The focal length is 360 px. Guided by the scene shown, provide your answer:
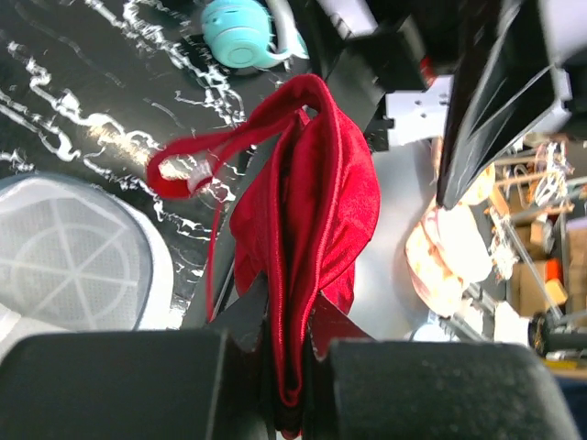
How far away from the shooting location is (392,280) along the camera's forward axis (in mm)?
665

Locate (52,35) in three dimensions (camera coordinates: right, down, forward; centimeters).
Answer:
(-23.3, -18.2, 34.1)

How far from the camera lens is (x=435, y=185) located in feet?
2.797

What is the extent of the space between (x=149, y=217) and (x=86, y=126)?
0.353 ft

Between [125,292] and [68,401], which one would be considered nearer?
[68,401]

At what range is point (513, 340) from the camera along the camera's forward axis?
0.894 meters

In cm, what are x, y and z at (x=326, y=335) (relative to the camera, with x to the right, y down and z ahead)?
(0.7, 2.5, 7.9)

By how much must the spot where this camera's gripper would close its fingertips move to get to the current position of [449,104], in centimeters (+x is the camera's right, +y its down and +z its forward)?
(7.5, -7.5, 1.8)

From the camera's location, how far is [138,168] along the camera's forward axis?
1.244 feet

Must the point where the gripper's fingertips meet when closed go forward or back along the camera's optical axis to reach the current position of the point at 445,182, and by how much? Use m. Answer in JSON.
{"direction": "forward", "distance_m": 0.028}

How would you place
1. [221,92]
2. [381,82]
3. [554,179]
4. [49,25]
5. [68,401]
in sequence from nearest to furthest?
1. [68,401]
2. [381,82]
3. [49,25]
4. [221,92]
5. [554,179]

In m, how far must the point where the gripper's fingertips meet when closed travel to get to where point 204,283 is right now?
0.286

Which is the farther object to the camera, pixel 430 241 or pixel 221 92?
pixel 430 241

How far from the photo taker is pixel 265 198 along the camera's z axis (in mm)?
113

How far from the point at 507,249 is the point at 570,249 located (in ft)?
1.713

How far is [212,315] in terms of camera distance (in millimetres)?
414

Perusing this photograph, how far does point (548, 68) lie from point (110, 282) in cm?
36.9

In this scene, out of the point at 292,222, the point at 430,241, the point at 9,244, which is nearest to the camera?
the point at 292,222

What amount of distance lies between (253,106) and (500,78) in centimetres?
37.7

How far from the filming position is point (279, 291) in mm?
91

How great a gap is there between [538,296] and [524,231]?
0.730 metres

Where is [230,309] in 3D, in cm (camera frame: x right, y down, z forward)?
(-1.7, 2.3, 9.5)

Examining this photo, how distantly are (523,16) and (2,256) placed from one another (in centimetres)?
38.4

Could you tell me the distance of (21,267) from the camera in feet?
0.977

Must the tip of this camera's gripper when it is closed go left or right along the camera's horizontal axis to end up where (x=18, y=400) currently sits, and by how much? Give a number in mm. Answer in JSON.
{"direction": "left", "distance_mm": 22}

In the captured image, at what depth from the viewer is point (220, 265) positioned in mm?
431

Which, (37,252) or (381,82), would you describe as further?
(37,252)
